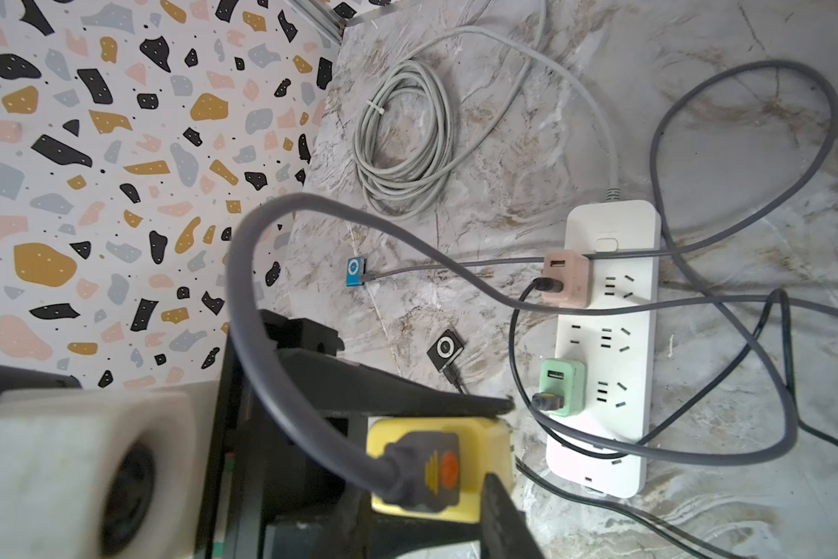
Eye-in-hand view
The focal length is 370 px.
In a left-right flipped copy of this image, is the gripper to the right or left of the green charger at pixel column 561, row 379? right
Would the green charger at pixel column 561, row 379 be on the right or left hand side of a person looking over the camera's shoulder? right
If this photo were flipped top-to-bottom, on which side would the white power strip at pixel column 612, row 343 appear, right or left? right
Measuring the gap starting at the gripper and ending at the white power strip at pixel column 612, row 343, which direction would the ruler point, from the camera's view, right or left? right
